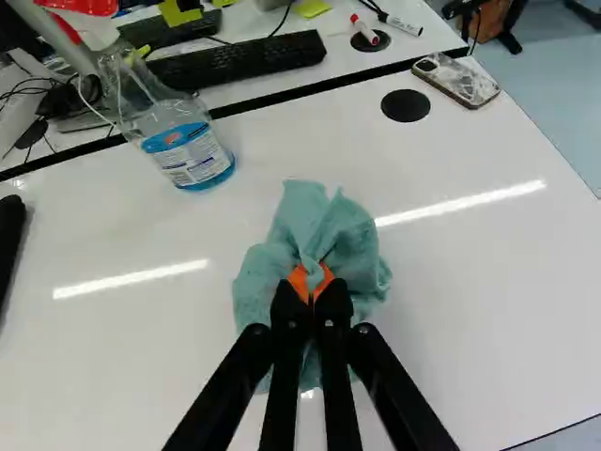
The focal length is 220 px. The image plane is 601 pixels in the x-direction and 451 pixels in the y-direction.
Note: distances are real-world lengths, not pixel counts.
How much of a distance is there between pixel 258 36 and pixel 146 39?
1.011ft

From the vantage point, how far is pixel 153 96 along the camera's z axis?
0.262m

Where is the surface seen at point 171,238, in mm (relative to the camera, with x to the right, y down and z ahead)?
(-219, 7, 355)

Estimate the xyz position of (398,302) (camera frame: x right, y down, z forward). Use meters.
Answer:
(0.114, 0.087, 0.285)

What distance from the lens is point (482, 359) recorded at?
25.0 centimetres

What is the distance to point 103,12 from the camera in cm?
18.5

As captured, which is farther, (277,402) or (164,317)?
(164,317)

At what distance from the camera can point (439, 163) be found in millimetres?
368

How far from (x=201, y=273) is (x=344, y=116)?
376mm

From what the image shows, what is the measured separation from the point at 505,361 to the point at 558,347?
67 millimetres

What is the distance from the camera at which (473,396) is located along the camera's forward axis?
0.237m

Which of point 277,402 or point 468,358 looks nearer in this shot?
point 277,402

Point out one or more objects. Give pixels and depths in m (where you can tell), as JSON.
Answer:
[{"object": "phone", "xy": [456, 80], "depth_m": 0.427}, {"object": "towel", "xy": [323, 225]}, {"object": "black round grommet", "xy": [405, 106], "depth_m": 0.423}]

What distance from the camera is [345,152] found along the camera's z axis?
39.5cm

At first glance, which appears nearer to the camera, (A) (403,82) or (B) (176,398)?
(B) (176,398)

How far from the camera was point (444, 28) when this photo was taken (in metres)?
0.504

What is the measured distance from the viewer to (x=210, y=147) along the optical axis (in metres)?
0.336

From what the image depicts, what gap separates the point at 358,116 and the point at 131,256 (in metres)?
0.459
